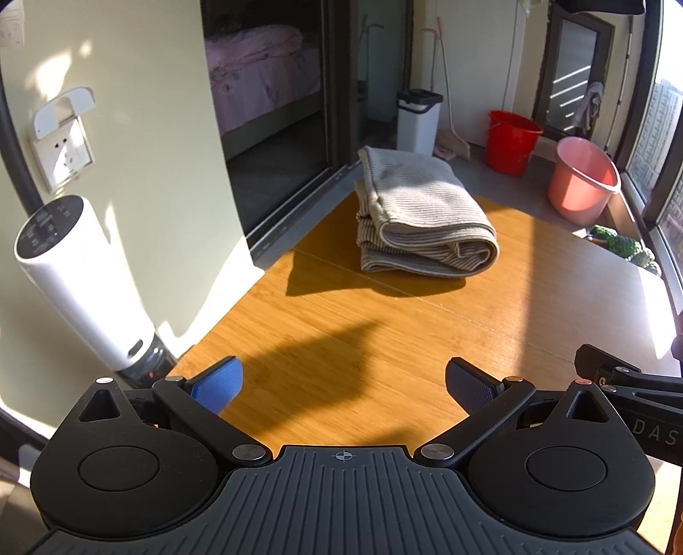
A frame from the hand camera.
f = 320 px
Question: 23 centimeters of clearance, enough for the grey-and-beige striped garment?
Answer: Yes.

